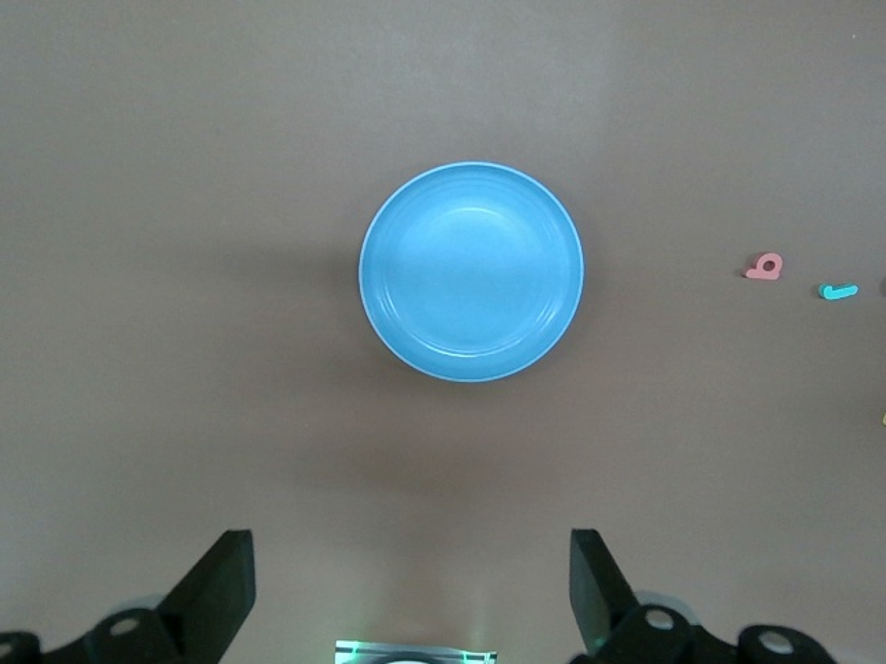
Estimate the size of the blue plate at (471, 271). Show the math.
True size ≈ 19.8 cm
Edges: (359, 272), (584, 272)
Apparent size = 584 - 359 = 225 px
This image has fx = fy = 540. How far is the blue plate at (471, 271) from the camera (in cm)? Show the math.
Distance = focal length × true size / apparent size = 540 × 19.8 / 225 = 47.5 cm
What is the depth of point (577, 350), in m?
0.523
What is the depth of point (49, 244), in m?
0.475
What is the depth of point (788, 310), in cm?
51.7
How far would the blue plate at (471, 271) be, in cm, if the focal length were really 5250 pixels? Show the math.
Distance = focal length × true size / apparent size = 5250 × 19.8 / 225 = 462.0 cm
